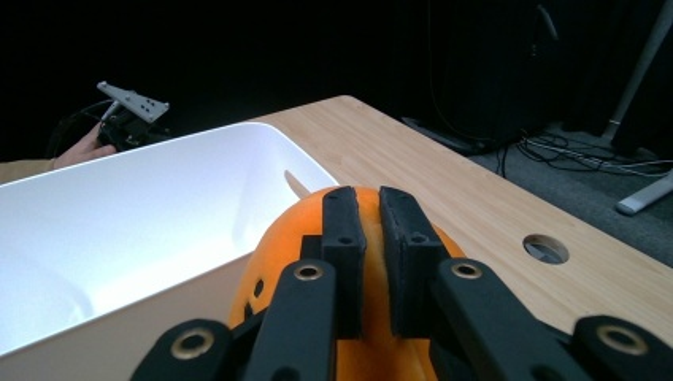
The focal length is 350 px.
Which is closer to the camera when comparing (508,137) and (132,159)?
(132,159)

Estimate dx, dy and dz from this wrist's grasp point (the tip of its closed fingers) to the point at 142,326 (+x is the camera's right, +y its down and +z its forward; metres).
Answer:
(-0.119, 0.068, 0.082)

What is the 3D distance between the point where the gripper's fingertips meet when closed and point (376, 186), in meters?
0.401

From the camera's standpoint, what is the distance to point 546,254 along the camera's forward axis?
0.408m

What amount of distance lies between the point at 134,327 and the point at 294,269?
0.170 meters

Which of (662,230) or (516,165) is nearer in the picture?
(662,230)

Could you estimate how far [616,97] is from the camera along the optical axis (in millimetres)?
1775

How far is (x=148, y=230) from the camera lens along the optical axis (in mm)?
356

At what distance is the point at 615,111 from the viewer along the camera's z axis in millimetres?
1844

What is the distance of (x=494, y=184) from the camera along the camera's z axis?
506 millimetres

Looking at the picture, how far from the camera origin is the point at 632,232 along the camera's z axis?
1306 millimetres

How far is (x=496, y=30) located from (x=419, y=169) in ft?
3.950

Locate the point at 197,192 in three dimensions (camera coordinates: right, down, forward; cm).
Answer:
(-14.6, 0.1, 36.6)

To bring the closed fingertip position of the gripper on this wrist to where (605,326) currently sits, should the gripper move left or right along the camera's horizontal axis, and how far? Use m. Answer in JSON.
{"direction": "right", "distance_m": 0.036}

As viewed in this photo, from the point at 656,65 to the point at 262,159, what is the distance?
1.931 metres

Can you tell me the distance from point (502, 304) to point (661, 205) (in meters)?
1.909

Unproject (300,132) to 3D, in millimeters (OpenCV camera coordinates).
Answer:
(-64, -111, 649)

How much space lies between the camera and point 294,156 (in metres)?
0.321

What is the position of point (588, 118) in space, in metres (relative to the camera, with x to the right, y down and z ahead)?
(1.404, -0.407, 1.896)

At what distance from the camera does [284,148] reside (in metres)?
0.334

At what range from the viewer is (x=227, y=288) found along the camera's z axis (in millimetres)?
215

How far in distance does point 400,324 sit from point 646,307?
40.3 centimetres

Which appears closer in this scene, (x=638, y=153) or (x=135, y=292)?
(x=135, y=292)

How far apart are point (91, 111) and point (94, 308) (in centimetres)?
26.9

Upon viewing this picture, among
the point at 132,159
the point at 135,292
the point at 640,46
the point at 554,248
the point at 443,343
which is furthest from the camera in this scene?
the point at 640,46

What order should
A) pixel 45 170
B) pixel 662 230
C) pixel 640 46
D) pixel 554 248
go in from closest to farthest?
pixel 554 248 < pixel 45 170 < pixel 662 230 < pixel 640 46

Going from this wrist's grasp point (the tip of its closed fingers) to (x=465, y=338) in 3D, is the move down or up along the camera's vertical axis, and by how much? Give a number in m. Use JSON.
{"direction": "down", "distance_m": 0.017}
